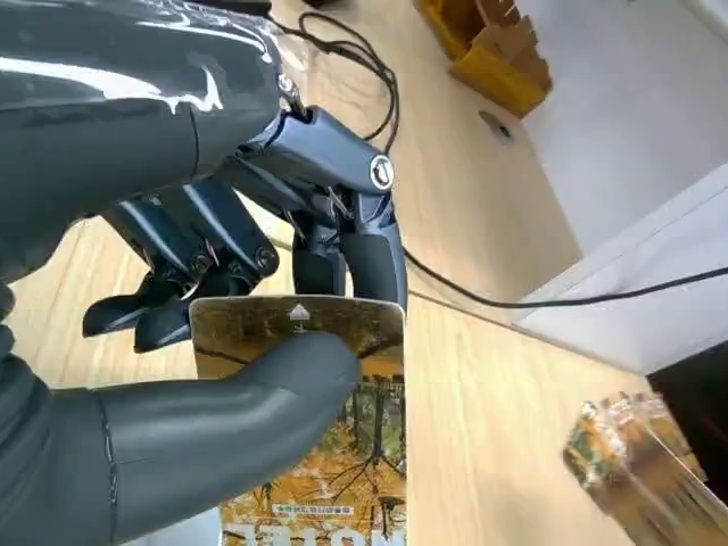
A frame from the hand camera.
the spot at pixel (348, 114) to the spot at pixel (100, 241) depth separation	200 mm
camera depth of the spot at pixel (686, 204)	326 mm
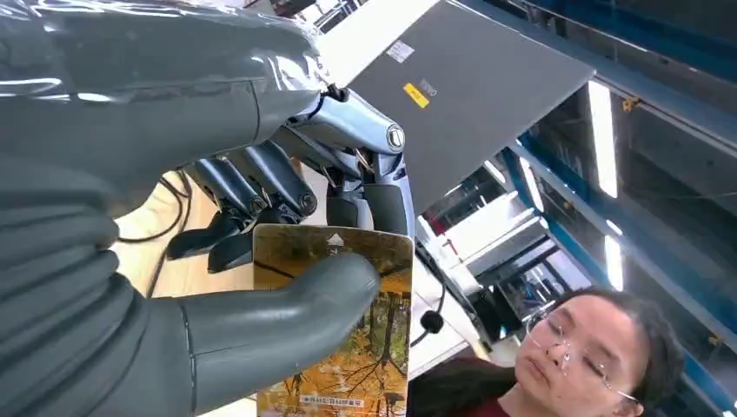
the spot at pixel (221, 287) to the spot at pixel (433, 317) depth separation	111 mm
